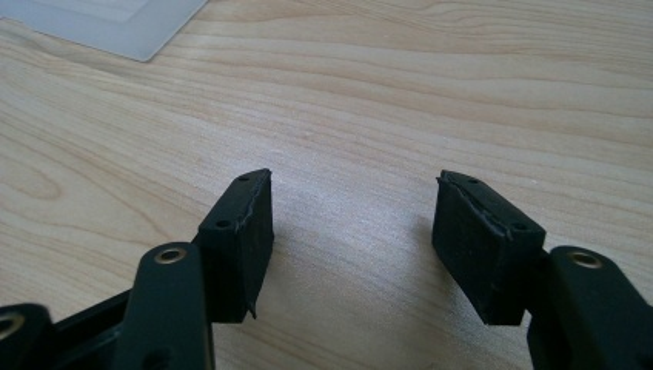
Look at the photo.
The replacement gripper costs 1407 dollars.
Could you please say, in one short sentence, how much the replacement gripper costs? The replacement gripper costs 1407 dollars.
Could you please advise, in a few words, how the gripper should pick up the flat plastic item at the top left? Gently, by its edge.
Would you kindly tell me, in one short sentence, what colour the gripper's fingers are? The gripper's fingers are black.
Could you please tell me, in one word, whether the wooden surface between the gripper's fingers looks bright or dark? Bright
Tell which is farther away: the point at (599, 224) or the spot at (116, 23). spot at (116, 23)
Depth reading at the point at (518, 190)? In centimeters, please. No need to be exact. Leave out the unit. 12
